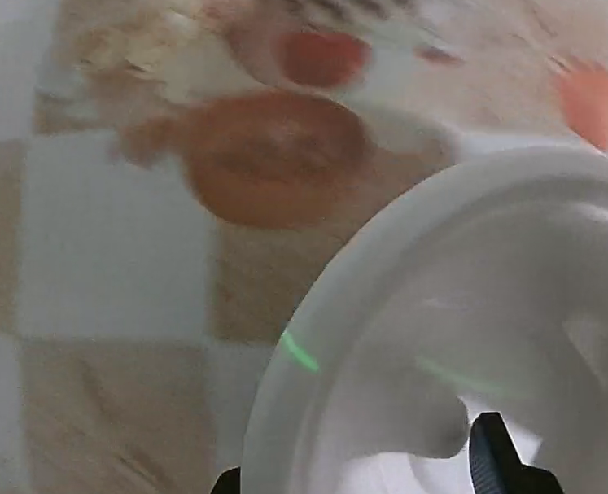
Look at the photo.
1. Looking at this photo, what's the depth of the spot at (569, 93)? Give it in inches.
5.2
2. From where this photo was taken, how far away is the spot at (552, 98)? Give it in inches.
5.2
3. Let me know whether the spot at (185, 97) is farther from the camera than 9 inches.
No.
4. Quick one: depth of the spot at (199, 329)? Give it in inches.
5.2
